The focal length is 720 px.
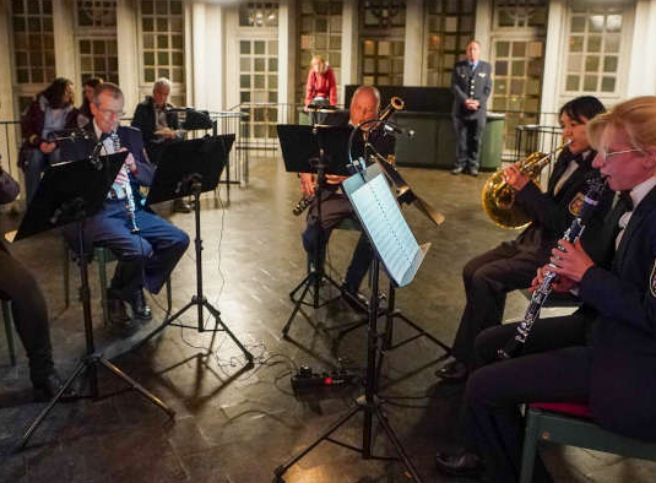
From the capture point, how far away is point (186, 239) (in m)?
4.15

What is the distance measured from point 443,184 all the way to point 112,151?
5616 millimetres

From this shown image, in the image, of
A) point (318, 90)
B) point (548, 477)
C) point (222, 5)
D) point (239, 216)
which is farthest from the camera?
point (222, 5)

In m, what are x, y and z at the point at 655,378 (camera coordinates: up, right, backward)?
(-0.38, 0.92, -2.01)

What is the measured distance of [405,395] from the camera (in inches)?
132

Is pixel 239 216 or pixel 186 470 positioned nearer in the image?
pixel 186 470

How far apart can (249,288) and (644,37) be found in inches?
311

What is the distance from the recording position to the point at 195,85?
1185 centimetres

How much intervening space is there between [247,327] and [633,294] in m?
2.54

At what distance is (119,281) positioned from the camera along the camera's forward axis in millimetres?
3986

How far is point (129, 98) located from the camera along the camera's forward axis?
11949 mm

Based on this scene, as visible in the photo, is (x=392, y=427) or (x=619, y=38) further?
(x=619, y=38)

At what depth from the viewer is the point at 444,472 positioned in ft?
8.86

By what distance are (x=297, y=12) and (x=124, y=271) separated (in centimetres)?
924

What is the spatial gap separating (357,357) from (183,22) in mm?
9853

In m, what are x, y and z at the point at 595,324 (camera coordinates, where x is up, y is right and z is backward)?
(-0.26, 0.83, -2.23)

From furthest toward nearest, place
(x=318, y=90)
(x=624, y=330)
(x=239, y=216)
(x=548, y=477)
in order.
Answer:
1. (x=318, y=90)
2. (x=239, y=216)
3. (x=548, y=477)
4. (x=624, y=330)

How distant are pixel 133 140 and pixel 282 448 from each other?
217cm

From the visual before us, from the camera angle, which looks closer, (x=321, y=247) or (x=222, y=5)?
(x=321, y=247)

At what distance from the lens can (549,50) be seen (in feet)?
35.4

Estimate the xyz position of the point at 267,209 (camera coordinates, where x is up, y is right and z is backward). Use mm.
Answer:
(331, -616, -7397)

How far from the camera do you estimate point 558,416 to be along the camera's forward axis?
86.0 inches

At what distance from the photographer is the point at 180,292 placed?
473 cm
